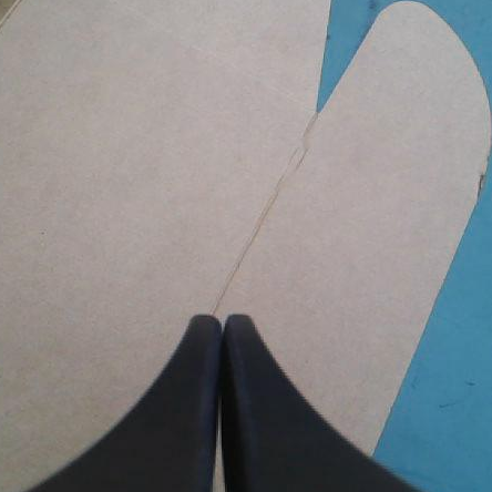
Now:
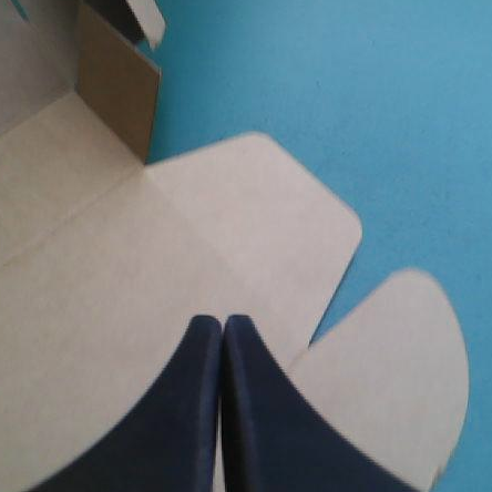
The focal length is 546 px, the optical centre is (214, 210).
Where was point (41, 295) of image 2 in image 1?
[2, 124]
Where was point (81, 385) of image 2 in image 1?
[58, 229]
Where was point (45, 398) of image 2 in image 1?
[18, 244]
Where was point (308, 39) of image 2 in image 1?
out of view
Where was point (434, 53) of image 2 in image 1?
out of view
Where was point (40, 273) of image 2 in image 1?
out of view
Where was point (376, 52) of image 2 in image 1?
out of view
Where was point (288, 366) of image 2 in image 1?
[300, 204]
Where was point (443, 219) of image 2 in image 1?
out of view
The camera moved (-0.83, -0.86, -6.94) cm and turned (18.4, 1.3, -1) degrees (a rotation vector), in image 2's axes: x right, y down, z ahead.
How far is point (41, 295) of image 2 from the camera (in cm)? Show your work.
In image 1: (2, 124)
Lens distortion: small
Without the rotation = (2, 124) rotated by (-18.4, -1.3, 1) degrees = (-13, 297)
Shift in x = -13 - 41 = -54 px
Pixels from centre = -13 - 214 = -227 px
Depth = (focal length * move right - pixels from centre * move ahead) / shift = (546 * (-0.83) - (-227) * (-6.94)) / (-54) = (-453.18 - 1575.38) / (-54) = -2028.56 / (-54) = 37.6 cm
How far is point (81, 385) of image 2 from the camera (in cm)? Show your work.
In image 1: (58, 229)
Lens distortion: small
Without the rotation = (58, 229) rotated by (-18.4, -1.3, 1) degrees = (32, 411)
Shift in x = 32 - 81 = -49 px
Pixels from centre = 32 - 214 = -182 px
Depth = (focal length * move right - pixels from centre * move ahead) / shift = (546 * (-0.83) - (-182) * (-6.94)) / (-49) = (-453.18 - 1263.08) / (-49) = -1716.26 / (-49) = 35.0 cm
